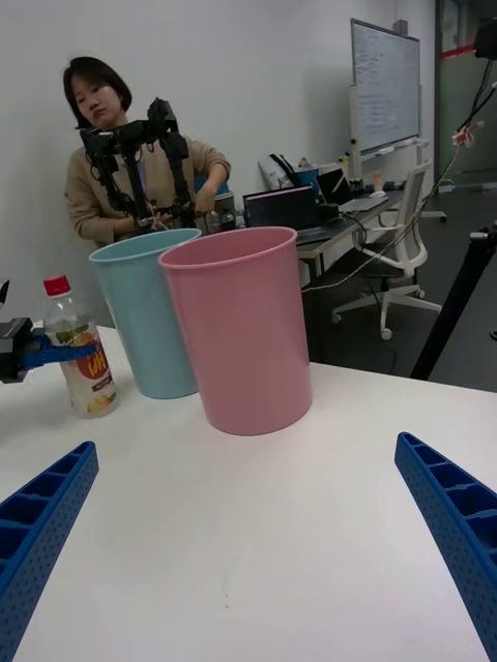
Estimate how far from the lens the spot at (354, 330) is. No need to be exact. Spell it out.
Two hundred forty-seven centimetres.
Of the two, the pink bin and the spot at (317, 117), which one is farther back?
The spot at (317, 117).
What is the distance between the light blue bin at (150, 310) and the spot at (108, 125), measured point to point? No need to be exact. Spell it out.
One hundred fifteen centimetres.
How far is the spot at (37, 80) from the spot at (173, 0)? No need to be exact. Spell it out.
Ninety-one centimetres.
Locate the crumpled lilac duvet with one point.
Not in the image.
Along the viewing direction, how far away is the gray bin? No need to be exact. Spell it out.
Not in view.
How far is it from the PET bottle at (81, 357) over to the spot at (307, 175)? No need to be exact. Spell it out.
One hundred ninety centimetres.
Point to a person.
(87, 193)
